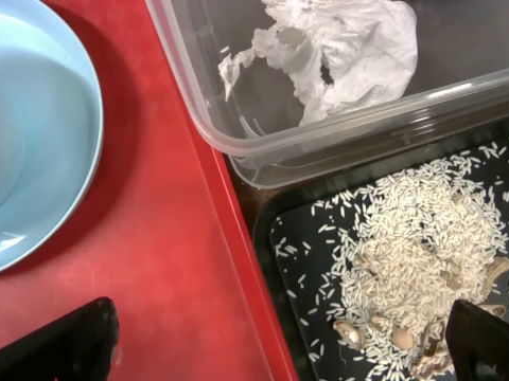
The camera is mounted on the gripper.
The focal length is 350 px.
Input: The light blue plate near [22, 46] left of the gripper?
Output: yes
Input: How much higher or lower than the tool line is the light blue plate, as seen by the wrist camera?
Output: Roughly 6.4 cm up.
